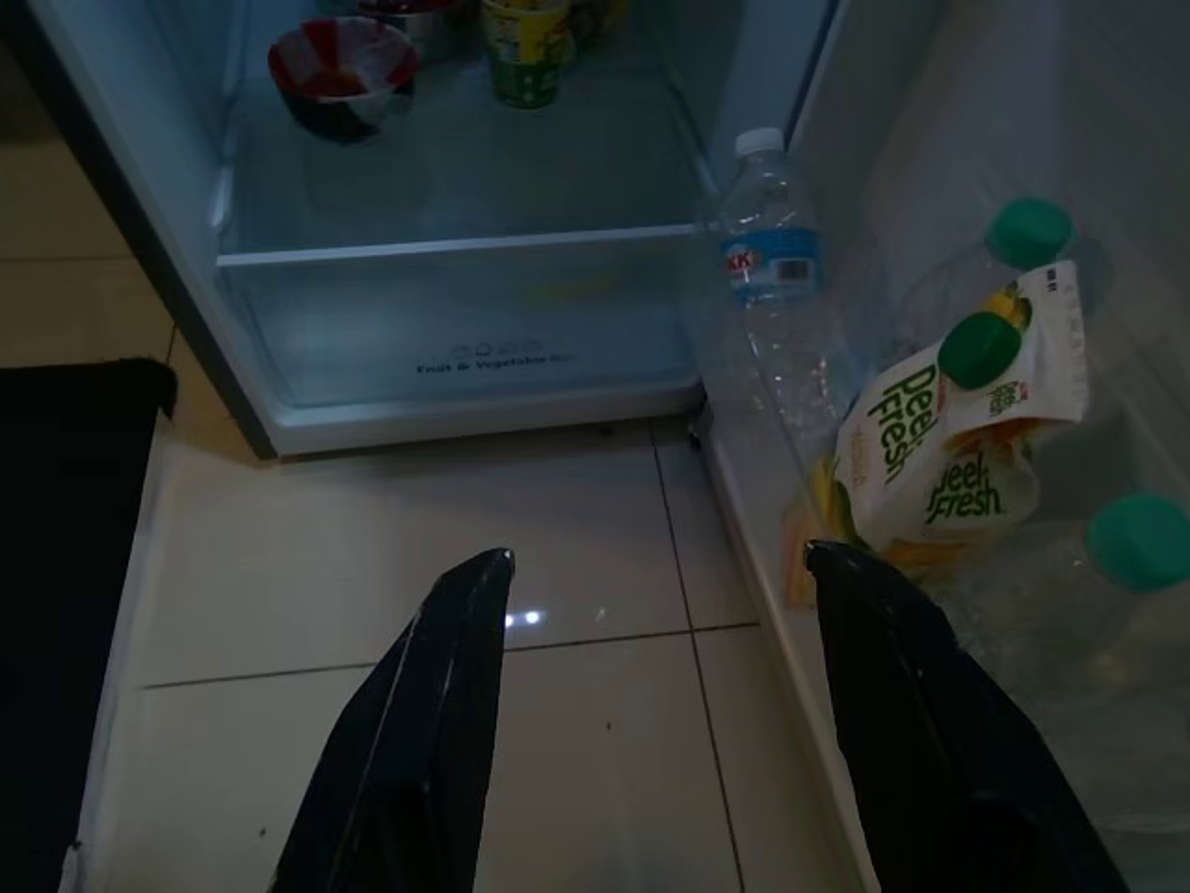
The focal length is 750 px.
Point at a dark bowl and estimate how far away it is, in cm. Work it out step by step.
Pixel: (344, 69)
Opposite edges: (286, 105), (411, 43)
Span in pixels = √((411 − 286)² + (105 − 43)²) = 140 px
Real span ≈ 11.6 cm
Depth = focal length × real span ÷ span in pixels = 750 × 11.6 ÷ 140 = 62.1 cm
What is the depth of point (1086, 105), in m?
0.308
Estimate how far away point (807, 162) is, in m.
0.442
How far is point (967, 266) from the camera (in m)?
0.333
